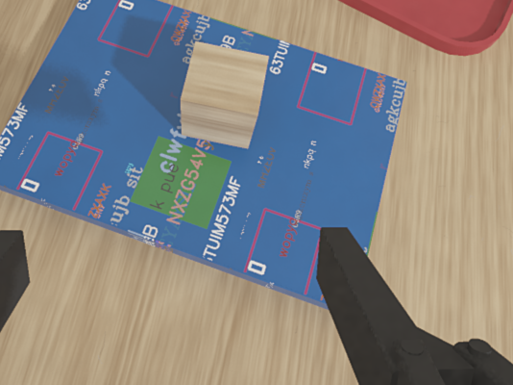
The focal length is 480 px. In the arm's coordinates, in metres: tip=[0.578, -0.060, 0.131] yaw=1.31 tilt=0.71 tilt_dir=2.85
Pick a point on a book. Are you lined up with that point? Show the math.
Book: at (189, 189)
Where the gripper would land if lowered vertically: (180, 293)
Offset right in the image ≈ 0.005 m
Offset up in the image ≈ 0.059 m
Image right, in the arm's axes = (cos(yaw), sin(yaw)) = (cos(1.31), sin(1.31)) = (0.258, 0.966)
Image up, in the arm's axes = (-sin(yaw), cos(yaw)) = (-0.966, 0.258)
Move = offset right × image right + offset up × image up = 0.005 × (0.258, 0.966) + 0.059 × (-0.966, 0.258) = (-0.056, 0.020) m
Target = tip + move = (0.578, -0.060) + (-0.056, 0.020) = (0.522, -0.040) m
Length of the move = √((-0.056)² + 0.020²) = 0.059 m
Lined up (within 0.02 m)? 0.059 ≥ 0.02, so no
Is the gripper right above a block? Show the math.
Block: at (222, 94)
Where the gripper would land if lowered vertically: (180, 293)
Offset right in the image ≈ 0.022 m
Offset up in the image ≈ 0.099 m
Image right, in the arm's axes = (cos(yaw), sin(yaw)) = (cos(1.31), sin(1.31)) = (0.258, 0.966)
Image up, in the arm's axes = (-sin(yaw), cos(yaw)) = (-0.966, 0.258)
Move = offset right × image right + offset up × image up = 0.022 × (0.258, 0.966) + 0.099 × (-0.966, 0.258) = (-0.090, 0.047) m
Target = tip + move = (0.578, -0.060) + (-0.090, 0.047) = (0.488, -0.013) m
Length of the move = √((-0.090)² + 0.047²) = 0.102 m
Lined up (within 0.02 m)? 0.102 ≥ 0.02, so no
